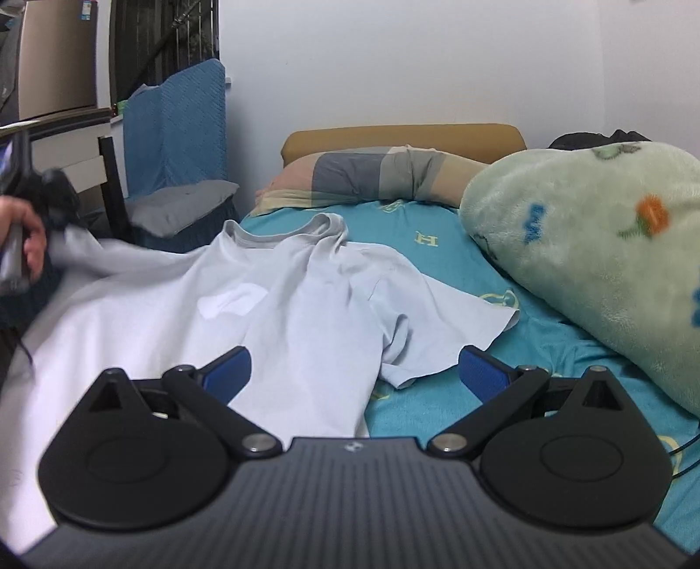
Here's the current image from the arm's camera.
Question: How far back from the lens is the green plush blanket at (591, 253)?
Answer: About 26.9cm.

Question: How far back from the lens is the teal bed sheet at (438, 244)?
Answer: About 53.4cm.

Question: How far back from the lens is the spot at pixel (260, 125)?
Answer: About 118.0cm.

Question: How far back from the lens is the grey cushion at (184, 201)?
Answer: About 89.7cm.

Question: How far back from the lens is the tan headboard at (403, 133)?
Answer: About 100.7cm.

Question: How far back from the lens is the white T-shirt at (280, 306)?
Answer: About 33.1cm.

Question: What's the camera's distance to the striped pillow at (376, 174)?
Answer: About 75.0cm.

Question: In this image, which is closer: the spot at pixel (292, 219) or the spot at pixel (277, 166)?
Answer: The spot at pixel (292, 219).

